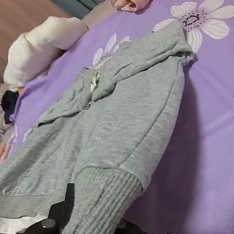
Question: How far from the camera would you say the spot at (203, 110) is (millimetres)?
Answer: 186 millimeters

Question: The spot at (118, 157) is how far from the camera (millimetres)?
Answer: 101 millimeters

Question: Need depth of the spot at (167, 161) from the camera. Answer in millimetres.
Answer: 178 millimeters

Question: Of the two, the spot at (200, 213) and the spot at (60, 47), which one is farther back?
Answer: The spot at (60, 47)

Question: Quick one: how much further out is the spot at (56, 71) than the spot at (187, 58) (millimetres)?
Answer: 447 millimeters

